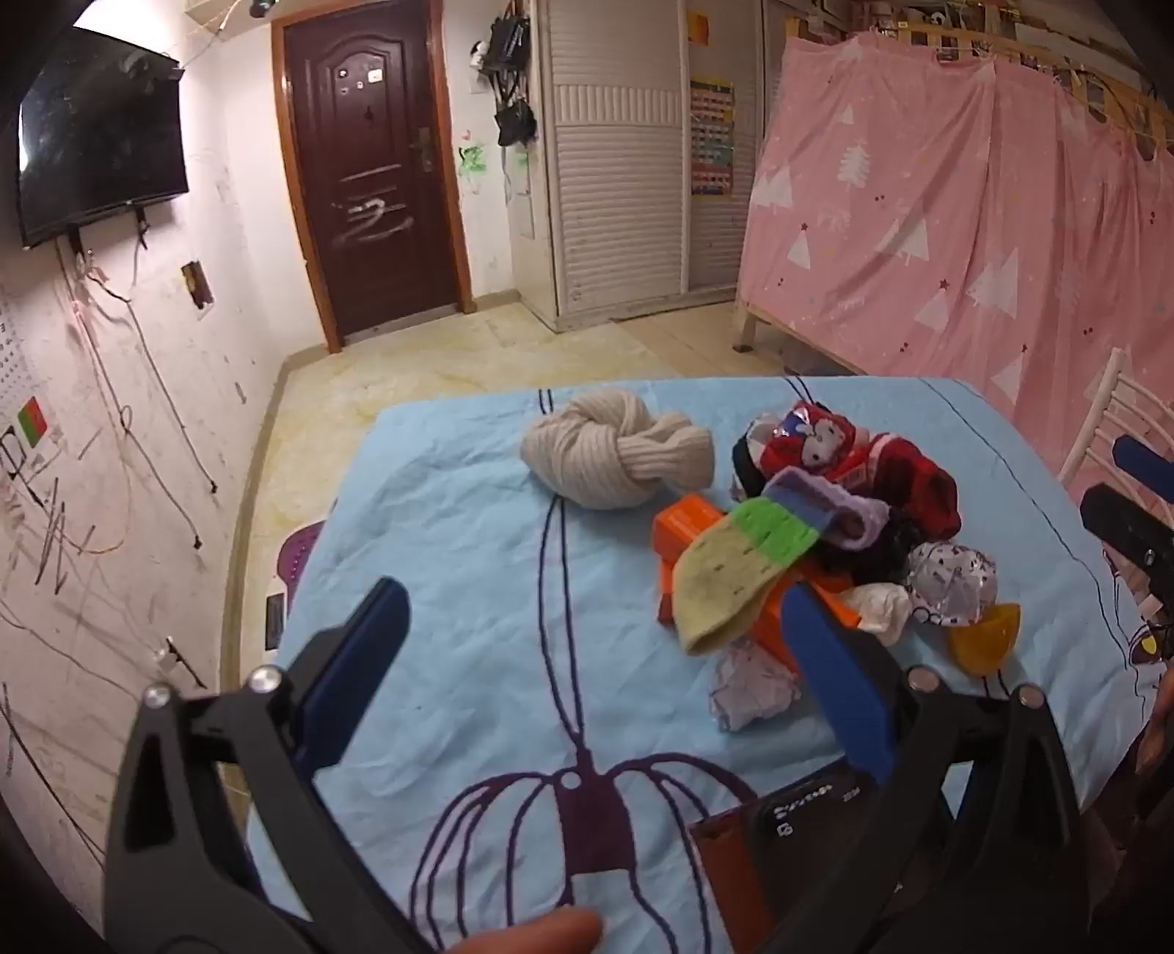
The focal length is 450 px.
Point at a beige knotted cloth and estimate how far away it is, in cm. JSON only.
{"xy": [601, 452], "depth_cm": 22.5}
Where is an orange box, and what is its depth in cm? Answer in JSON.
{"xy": [674, 528], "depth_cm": 18.0}
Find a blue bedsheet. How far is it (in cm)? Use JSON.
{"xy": [507, 780], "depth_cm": 13.8}
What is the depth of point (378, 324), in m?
2.308
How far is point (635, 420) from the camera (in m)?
0.242
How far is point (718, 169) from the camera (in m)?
1.998
